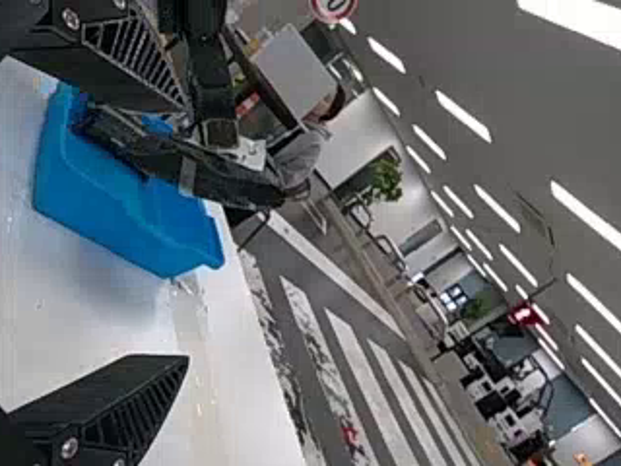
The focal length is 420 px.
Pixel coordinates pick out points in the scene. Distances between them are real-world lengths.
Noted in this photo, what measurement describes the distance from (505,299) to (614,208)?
3.595 metres

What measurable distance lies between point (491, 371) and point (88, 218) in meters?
7.924

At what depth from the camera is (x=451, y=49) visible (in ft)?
14.979

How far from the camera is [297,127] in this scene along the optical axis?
1926mm

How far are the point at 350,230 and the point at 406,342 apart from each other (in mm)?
1995

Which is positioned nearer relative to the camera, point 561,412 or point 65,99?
point 65,99

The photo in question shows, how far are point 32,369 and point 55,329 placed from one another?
48 millimetres

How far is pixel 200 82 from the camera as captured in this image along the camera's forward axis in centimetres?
30.4

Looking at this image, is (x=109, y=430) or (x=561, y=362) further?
(x=561, y=362)

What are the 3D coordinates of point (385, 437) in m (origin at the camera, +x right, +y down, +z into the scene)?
(0.572, 1.558, 3.161)

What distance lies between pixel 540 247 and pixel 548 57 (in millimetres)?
3466

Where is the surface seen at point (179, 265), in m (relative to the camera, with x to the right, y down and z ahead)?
(-0.162, 0.040, 0.541)

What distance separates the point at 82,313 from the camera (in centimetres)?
41.9

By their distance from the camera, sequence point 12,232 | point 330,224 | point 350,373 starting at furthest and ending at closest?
point 330,224 → point 350,373 → point 12,232

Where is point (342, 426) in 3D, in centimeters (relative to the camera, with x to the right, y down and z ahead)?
(20.9, 123.6, 268.1)

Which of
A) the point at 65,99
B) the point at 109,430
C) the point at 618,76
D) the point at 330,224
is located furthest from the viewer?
the point at 330,224

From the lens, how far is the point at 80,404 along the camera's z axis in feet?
0.427

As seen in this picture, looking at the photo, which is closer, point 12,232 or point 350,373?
point 12,232

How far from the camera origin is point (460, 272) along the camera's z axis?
701.5 cm

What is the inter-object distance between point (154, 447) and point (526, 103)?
4393mm

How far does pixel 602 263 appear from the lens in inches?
176.82

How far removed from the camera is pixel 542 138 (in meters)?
4.020

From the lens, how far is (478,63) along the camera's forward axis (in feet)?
13.856
